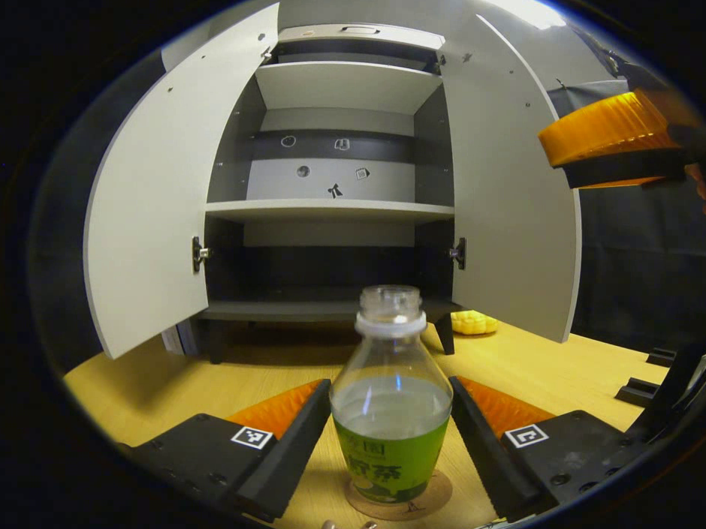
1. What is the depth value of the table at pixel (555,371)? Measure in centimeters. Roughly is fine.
It's 30 cm away.
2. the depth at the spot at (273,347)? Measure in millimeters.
Approximately 505 mm.
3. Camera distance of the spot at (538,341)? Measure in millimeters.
Estimated at 435 mm.
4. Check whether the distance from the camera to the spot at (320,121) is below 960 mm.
yes
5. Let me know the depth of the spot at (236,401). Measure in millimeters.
295 mm from the camera.
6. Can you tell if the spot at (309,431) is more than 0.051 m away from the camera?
yes
